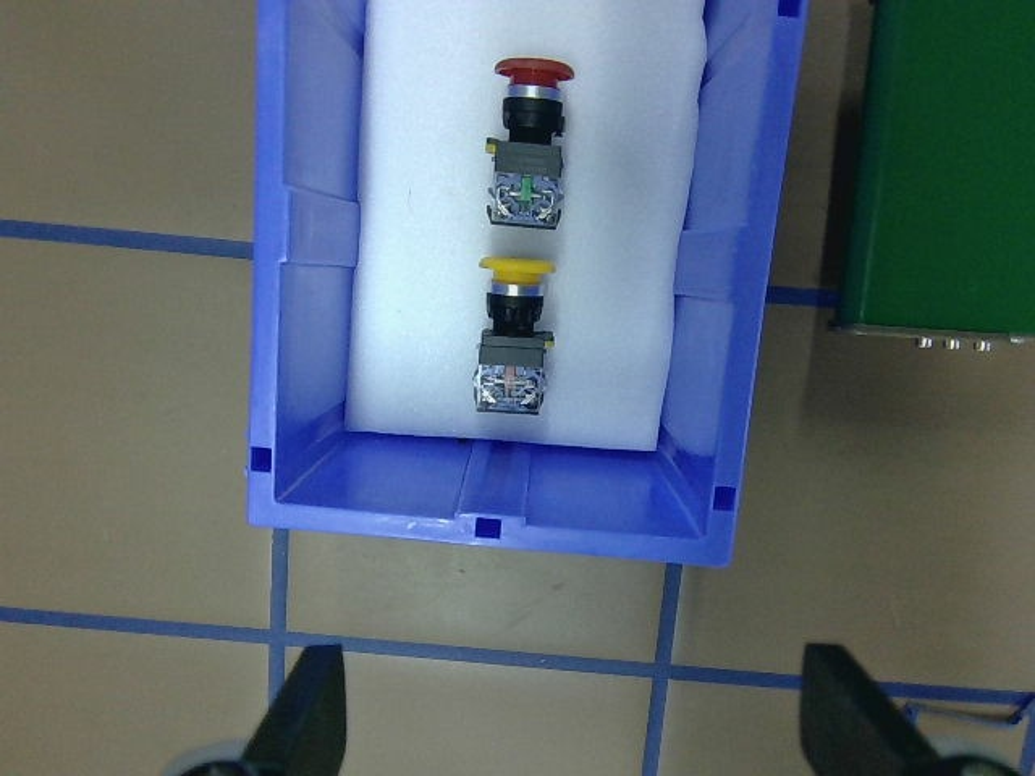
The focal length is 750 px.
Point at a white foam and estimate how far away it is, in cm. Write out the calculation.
Position in the image: (432, 89)
Endpoints: (363, 208), (680, 225)
Size in pixels = √((680 − 363)² + (225 − 208)²) = 317 px
Real size ≈ 16.5 cm
Depth = focal length × real size ÷ size in pixels = 750 × 16.5 ÷ 317 = 39.0 cm
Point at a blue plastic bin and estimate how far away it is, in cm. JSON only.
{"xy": [663, 505], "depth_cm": 34.3}
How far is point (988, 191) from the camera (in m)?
0.350
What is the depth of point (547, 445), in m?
0.417
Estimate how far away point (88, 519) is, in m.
0.456
